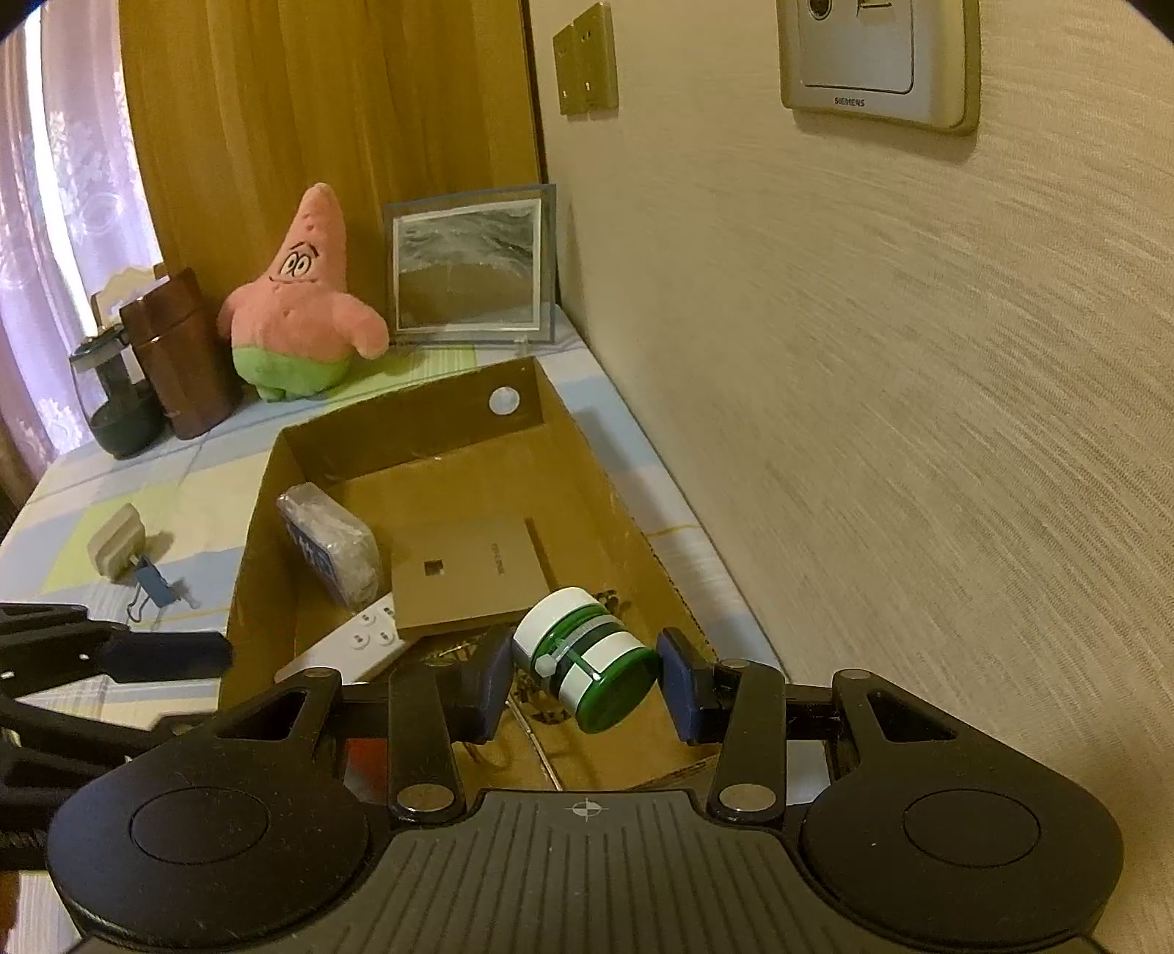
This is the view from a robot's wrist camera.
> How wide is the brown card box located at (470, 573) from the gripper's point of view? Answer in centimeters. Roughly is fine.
9 centimeters
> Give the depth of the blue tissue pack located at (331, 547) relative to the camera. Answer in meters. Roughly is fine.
0.28 meters
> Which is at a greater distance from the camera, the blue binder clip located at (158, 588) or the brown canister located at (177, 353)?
the brown canister
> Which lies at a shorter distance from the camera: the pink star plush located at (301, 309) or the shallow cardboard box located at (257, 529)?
the shallow cardboard box
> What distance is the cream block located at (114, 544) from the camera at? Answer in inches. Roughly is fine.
13 inches
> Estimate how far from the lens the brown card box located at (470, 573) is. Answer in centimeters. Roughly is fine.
31 centimeters
